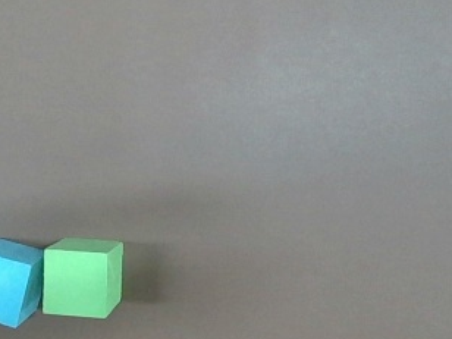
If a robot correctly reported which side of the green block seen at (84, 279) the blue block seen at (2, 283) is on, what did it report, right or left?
left
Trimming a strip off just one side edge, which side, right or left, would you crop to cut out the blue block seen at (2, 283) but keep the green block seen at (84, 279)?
left
